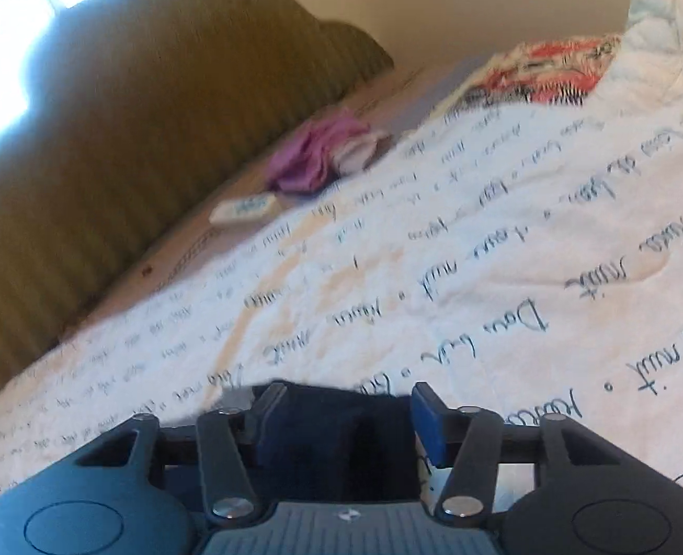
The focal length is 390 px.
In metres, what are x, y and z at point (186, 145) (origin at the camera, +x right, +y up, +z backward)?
(-0.449, 0.389, -1.032)

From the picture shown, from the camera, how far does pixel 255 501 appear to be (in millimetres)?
56

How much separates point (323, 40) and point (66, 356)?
143.6 centimetres

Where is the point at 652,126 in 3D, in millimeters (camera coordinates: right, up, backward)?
(242, 124, -218)

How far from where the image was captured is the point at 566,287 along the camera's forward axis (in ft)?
0.656

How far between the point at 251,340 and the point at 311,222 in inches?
6.49

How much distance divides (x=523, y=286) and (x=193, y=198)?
40.61 inches

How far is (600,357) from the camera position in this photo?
16.2 cm

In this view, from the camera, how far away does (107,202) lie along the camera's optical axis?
2.897 feet

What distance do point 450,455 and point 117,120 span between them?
112.2 centimetres

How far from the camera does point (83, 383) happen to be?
1.369 feet

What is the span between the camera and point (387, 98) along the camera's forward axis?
1.065 meters

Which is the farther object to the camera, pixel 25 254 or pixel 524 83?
pixel 25 254

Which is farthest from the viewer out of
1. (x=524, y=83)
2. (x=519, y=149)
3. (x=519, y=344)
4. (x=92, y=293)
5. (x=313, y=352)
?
(x=92, y=293)

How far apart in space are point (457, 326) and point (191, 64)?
1.169m

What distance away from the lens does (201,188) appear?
1.079 meters

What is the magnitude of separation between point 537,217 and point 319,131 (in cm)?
57.5

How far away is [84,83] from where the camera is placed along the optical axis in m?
0.792

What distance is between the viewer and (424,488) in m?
0.138

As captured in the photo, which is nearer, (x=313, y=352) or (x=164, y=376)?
(x=313, y=352)

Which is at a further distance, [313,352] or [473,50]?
[473,50]

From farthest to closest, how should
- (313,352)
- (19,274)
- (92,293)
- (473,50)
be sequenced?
(473,50), (92,293), (19,274), (313,352)

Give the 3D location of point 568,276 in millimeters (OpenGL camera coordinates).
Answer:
(134, 2, -204)
